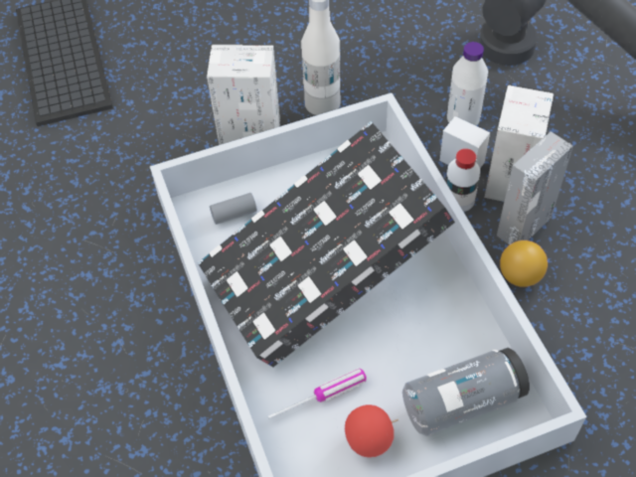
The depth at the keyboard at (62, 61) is 5.3 ft.
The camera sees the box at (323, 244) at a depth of 4.1 ft.
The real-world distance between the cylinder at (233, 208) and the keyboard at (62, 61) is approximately 1.6 ft.
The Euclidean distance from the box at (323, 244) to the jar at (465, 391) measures 0.9 ft.
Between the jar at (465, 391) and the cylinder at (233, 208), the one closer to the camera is the jar.
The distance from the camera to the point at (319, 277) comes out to 4.0 ft.
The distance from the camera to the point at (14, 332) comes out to 4.3 ft.
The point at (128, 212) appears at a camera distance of 4.7 ft.
